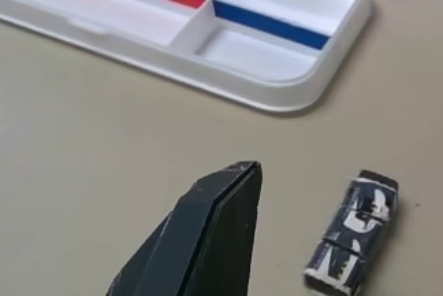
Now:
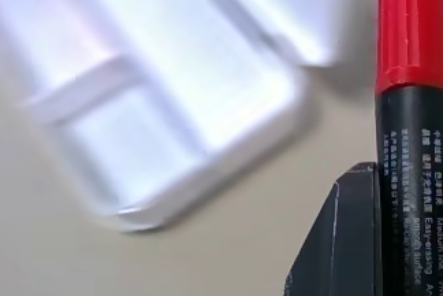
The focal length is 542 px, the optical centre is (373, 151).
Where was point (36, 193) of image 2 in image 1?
out of view
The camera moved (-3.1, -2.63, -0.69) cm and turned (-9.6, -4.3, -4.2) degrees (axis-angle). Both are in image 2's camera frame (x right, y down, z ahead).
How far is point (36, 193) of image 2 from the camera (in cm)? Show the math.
In image 1: out of view, so can't triangulate
Depth by eye ~ 19.6 cm
